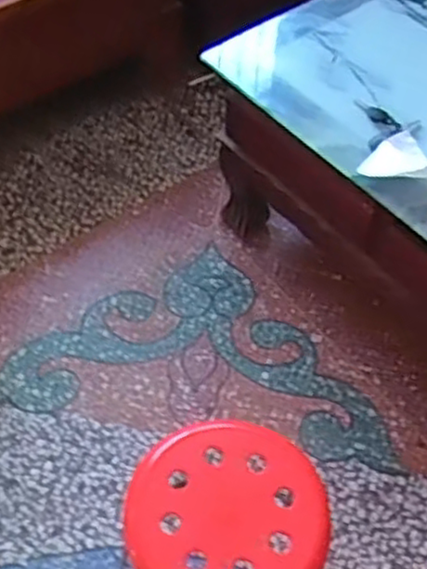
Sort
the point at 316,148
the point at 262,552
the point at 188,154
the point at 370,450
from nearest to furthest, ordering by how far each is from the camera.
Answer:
1. the point at 262,552
2. the point at 316,148
3. the point at 370,450
4. the point at 188,154

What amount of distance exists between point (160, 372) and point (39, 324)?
0.892 feet

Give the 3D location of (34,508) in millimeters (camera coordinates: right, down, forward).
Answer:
(-313, 391, 1222)

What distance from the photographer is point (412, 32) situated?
1.330m

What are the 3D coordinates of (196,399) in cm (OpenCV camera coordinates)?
(-3.3, 22.2, 135.6)

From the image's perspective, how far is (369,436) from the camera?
1.317 metres

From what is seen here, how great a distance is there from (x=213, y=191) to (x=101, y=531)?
80.0 centimetres

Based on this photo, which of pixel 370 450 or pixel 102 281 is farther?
pixel 102 281

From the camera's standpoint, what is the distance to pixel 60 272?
1513 millimetres

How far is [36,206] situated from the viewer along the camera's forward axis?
160.9 cm

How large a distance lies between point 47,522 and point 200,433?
39.2 cm

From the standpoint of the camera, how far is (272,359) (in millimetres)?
1399

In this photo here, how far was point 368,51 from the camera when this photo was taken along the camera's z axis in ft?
4.193

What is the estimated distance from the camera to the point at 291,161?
1.235 m

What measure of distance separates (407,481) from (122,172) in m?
0.926

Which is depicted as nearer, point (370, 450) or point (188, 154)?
point (370, 450)

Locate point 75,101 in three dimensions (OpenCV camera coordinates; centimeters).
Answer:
(-33.4, -44.1, 172.0)

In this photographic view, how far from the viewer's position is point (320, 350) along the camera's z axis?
141.9 centimetres

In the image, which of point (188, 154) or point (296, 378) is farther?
point (188, 154)

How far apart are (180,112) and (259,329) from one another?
2.128 feet

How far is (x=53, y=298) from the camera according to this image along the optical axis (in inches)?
58.04

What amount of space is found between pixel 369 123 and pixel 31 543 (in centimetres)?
90.5

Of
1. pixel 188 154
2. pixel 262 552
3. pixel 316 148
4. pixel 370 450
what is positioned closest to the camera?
pixel 262 552
